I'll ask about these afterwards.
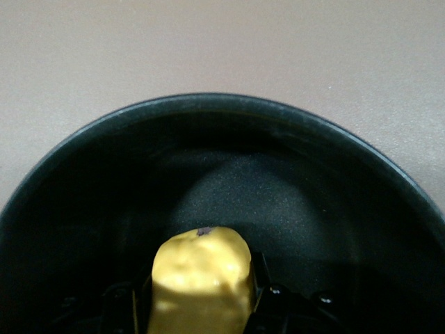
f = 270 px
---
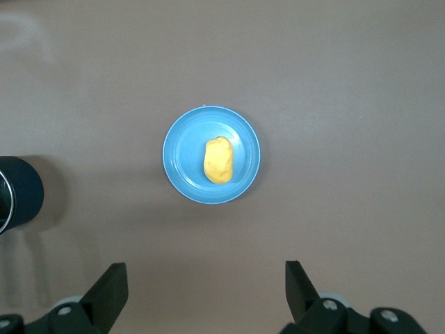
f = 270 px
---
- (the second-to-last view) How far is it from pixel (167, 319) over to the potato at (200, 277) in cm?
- 2 cm
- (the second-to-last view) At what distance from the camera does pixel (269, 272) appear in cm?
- 16 cm
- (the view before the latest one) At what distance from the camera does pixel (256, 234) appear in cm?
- 16 cm
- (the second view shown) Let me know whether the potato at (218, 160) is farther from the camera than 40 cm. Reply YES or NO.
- YES
